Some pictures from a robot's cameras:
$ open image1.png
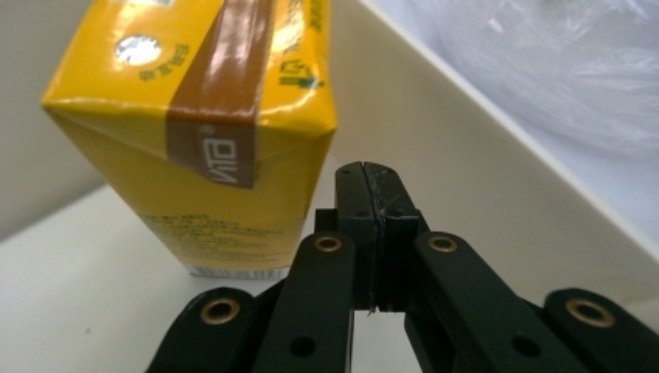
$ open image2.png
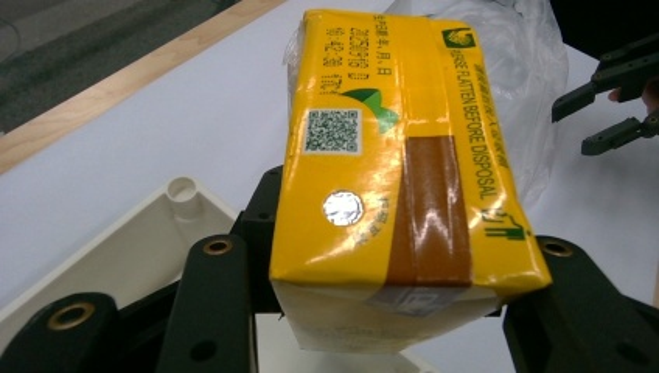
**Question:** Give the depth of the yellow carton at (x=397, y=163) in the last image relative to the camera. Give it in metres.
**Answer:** It's about 0.071 m away.

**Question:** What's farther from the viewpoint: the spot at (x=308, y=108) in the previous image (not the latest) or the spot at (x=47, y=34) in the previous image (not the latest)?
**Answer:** The farther one is the spot at (x=47, y=34) in the previous image (not the latest).

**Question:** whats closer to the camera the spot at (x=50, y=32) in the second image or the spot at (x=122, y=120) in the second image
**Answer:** The spot at (x=122, y=120) in the second image, by the look of it.

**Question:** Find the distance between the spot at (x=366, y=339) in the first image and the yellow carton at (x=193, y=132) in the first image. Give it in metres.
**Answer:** That's roughly 0.120 m.

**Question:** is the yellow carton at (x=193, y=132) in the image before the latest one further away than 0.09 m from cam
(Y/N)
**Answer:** N.

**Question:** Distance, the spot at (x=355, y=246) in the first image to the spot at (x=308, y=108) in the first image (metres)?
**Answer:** Close to 0.034 m.

